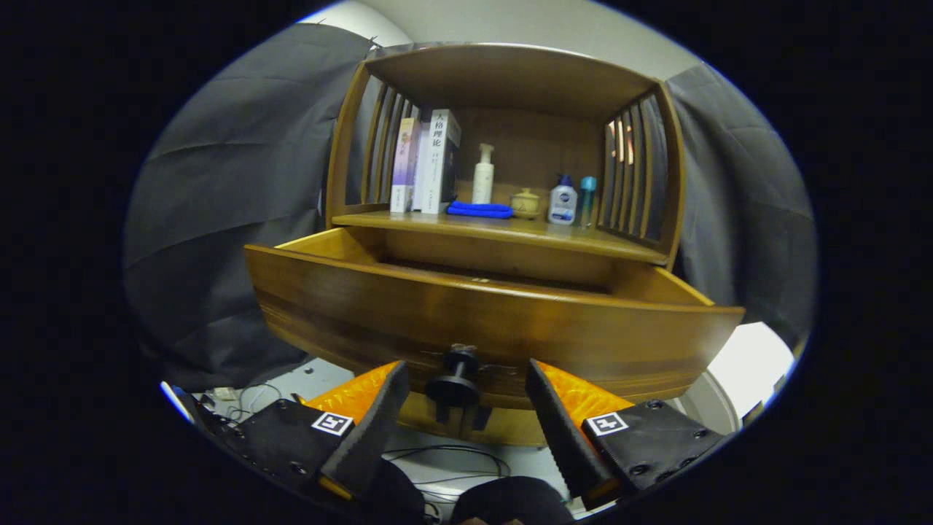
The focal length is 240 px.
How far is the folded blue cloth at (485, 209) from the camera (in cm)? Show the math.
Real size ≈ 13.4 cm
Edges: (448, 207), (512, 212)
Size in the image = sqrt((512 - 448)^2 + (212 - 207)^2) = 64 px
Depth = focal length * real size / size in the image = 240 * 13.4 / 64 = 50.2 cm
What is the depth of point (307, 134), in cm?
64.7
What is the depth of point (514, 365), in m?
0.148
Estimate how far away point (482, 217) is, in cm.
48.3
